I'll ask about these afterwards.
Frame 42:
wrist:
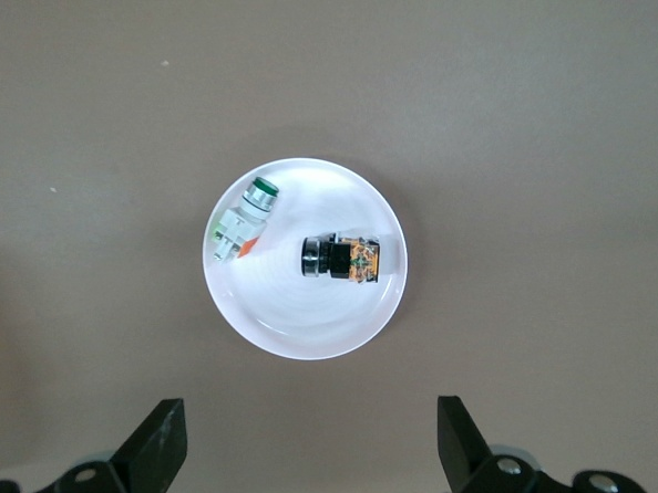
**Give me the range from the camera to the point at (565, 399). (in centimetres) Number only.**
39.6

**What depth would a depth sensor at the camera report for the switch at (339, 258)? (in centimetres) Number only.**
36.7

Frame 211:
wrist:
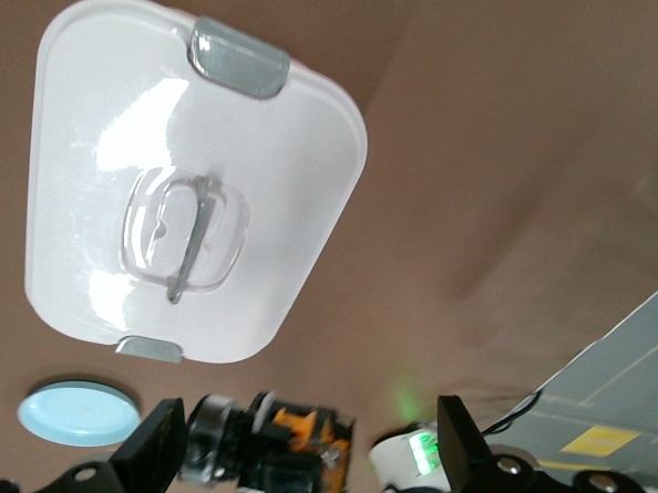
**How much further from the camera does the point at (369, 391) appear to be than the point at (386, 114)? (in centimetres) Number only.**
33.3

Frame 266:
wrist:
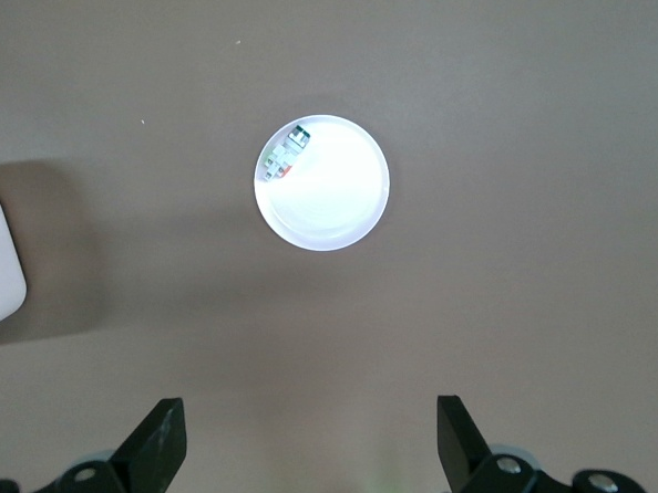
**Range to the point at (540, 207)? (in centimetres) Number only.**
61.2

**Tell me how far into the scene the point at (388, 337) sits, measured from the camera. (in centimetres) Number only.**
65.5

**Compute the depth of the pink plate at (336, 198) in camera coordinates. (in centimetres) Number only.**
60.6

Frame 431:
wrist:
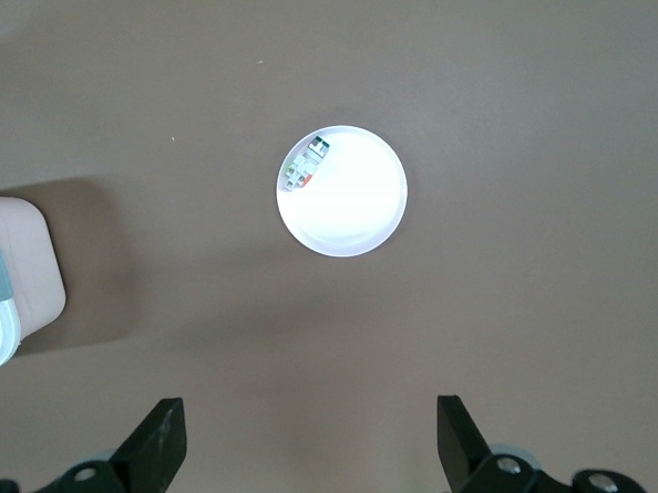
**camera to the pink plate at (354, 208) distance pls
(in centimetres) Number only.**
62.4

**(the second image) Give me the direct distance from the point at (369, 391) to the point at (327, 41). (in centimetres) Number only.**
62.7

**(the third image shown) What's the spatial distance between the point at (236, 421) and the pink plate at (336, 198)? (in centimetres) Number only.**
39.3

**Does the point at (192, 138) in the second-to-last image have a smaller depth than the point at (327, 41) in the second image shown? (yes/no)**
No

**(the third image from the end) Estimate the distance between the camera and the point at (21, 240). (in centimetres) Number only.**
53.2

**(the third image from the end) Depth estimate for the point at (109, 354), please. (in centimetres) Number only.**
67.5

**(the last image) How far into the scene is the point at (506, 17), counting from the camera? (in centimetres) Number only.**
57.5

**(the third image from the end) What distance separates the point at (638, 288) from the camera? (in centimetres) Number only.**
71.8

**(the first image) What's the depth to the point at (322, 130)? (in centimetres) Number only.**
37.9

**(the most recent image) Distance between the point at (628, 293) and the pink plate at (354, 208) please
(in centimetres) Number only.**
42.7

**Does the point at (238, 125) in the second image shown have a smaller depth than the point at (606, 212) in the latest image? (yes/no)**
Yes

